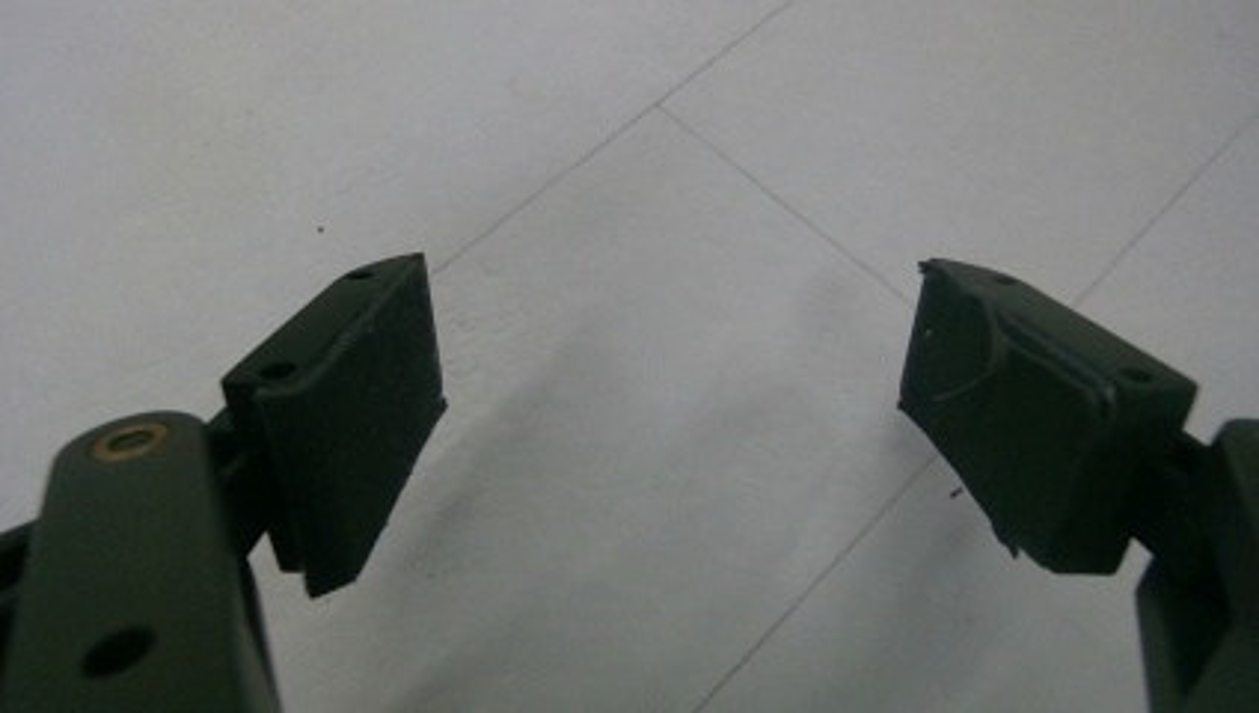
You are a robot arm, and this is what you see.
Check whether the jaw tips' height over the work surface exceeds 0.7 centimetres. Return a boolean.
True
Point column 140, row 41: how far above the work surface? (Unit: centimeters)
0.0 centimetres
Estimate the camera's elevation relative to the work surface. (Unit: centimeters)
11.6 centimetres
